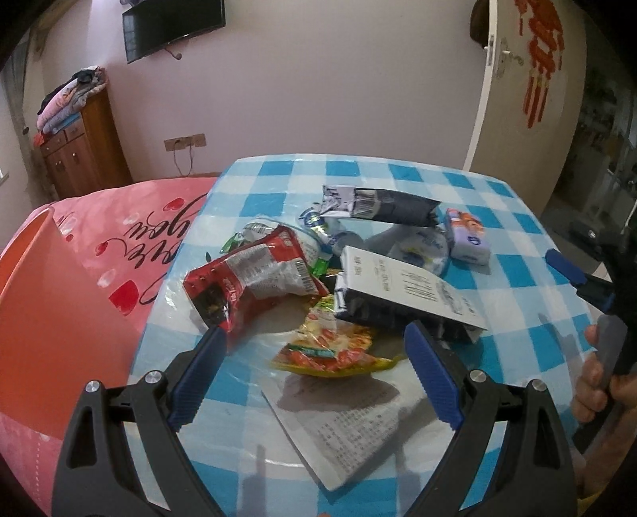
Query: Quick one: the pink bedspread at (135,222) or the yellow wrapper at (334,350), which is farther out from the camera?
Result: The pink bedspread
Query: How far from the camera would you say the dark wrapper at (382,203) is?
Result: Approx. 196 mm
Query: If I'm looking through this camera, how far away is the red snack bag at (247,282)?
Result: Approx. 195 mm
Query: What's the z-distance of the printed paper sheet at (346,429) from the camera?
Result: Approx. 129 mm
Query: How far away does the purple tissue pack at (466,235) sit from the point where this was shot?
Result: Approx. 244 mm
